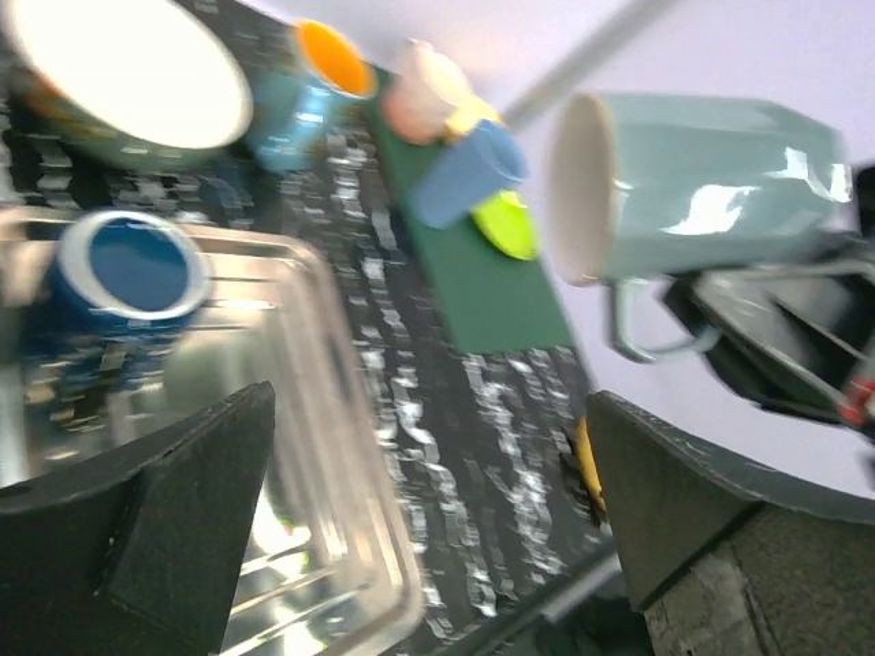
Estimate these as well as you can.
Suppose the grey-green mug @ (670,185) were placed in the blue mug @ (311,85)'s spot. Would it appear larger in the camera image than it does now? No
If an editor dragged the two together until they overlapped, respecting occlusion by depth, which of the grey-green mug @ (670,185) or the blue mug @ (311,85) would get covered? The blue mug
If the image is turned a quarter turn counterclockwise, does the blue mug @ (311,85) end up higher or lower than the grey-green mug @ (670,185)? Lower
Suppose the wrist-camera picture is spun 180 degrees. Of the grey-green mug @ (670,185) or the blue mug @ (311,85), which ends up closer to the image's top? The grey-green mug
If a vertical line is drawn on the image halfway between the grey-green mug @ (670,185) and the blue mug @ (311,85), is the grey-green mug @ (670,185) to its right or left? Right
